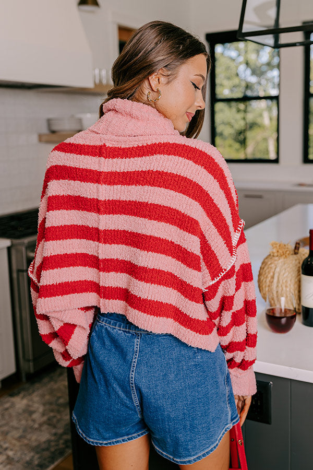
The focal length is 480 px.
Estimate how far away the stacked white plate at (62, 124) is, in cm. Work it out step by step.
Endpoints: (47, 126), (82, 124)
Physical size ≈ 26.9 cm
Size in pixels = √((82 − 47)² + (126 − 124)²) = 35 px
Depth = focal length × physical size / size in pixels = 480 × 26.9 / 35 = 368.9 cm
